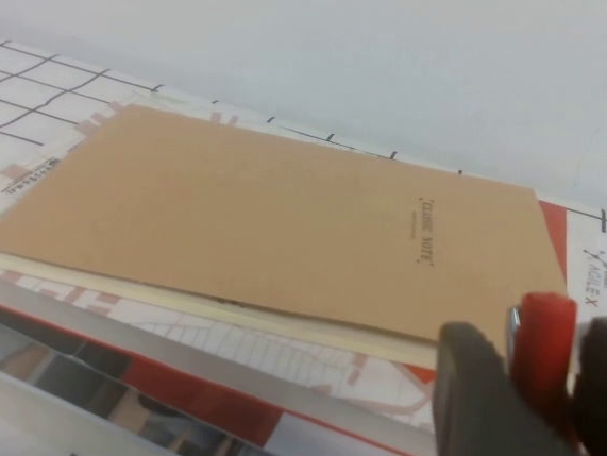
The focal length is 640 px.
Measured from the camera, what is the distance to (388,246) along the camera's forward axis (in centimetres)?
26.1

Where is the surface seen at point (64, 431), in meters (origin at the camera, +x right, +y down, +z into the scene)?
(-0.081, 0.069, 0.216)

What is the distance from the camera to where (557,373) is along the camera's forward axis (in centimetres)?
11.4

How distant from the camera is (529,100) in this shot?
41.3 cm

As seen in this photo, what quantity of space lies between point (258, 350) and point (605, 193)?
12.41 inches

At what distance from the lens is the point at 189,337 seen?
0.210 meters

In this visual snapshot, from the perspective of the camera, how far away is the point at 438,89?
1.401 feet

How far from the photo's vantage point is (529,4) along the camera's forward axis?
38.1cm

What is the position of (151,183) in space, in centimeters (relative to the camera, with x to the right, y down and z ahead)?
(-6.4, -1.9, 27.1)

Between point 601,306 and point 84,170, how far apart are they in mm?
238

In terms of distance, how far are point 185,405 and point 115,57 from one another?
1.168 ft

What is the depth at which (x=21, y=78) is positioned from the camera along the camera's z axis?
0.460 m

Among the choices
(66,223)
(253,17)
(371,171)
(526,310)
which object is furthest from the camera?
(253,17)

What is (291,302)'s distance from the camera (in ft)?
0.722

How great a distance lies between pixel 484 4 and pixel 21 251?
0.298 meters

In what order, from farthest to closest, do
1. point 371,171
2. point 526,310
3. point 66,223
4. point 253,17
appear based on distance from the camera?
point 253,17, point 371,171, point 66,223, point 526,310

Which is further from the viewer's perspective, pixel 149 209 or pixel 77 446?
pixel 149 209

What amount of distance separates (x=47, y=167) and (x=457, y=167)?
0.281 m

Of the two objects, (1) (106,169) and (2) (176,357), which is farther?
(1) (106,169)

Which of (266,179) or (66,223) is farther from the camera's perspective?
(266,179)

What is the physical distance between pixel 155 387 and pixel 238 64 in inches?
11.93

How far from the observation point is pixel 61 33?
495mm

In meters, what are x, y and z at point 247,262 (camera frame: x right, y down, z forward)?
(-0.021, 0.013, 0.236)
